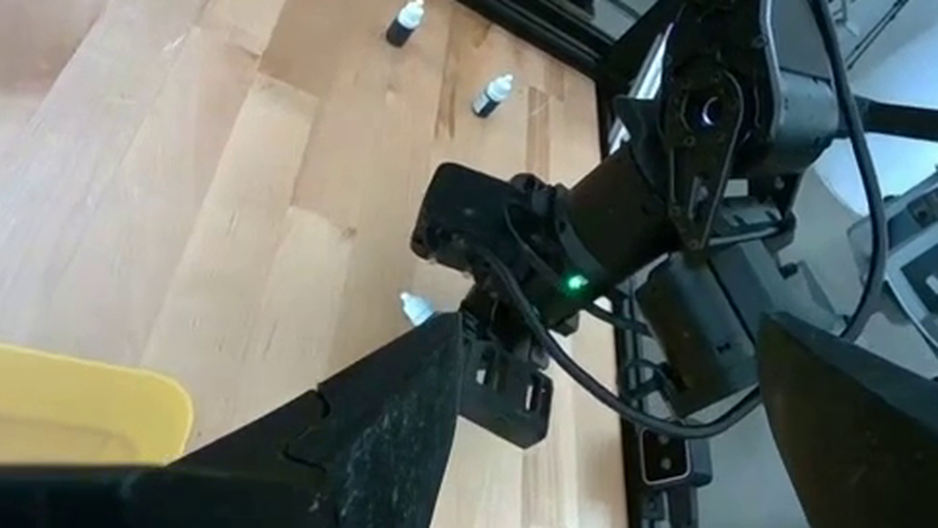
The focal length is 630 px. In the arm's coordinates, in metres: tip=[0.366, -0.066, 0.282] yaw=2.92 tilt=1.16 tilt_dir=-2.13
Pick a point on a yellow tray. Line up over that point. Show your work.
Yellow tray: pixel (22, 406)
Going straight down, the gripper lands: below the picture
Offset right in the picture ≈ -0.092 m
Offset up in the picture ≈ 0.060 m
Picture right, in the arm's axes = (cos(yaw), sin(yaw)) = (cos(2.92), sin(2.92)) = (-0.976, 0.220)
Picture up, in the arm's axes = (-sin(yaw), cos(yaw)) = (-0.220, -0.976)
Move = offset right · picture right + offset up · picture up = -0.092 · (-0.976, 0.220) + 0.060 · (-0.220, -0.976) = (0.077, -0.079) m
Target = tip + move = (0.366, -0.066) + (0.077, -0.079) = (0.443, -0.145) m
Length of the move = √(0.077² + (-0.079)²) = 0.110 m
Lined up before moving (within 0.02 m)? 0.110 ≥ 0.02, so no
